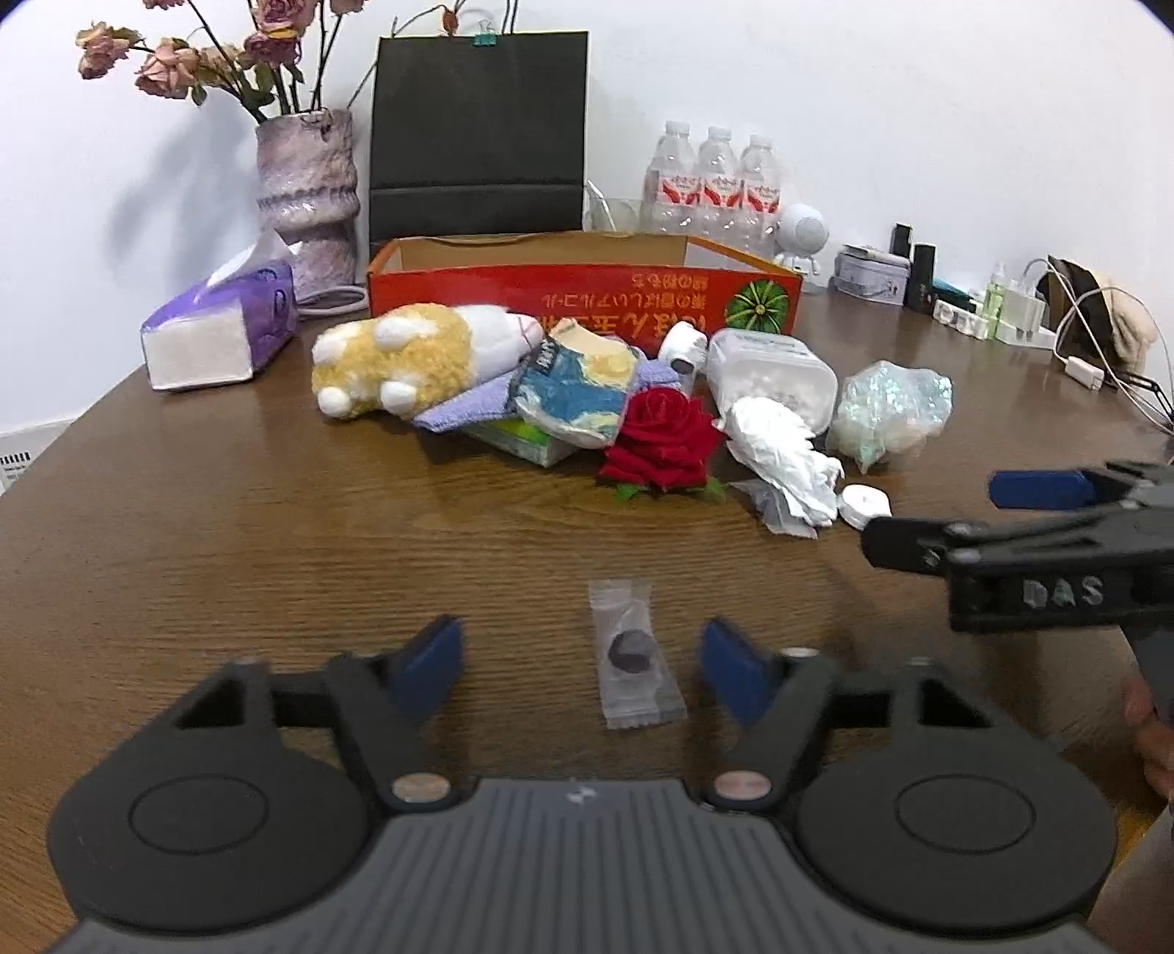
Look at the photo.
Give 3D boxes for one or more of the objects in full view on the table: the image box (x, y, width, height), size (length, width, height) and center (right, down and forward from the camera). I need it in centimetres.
small clear plastic packet: [588, 580, 99, 149], [4.0, 2.2, 1.7], [1.3, 5.2, 15.4] cm

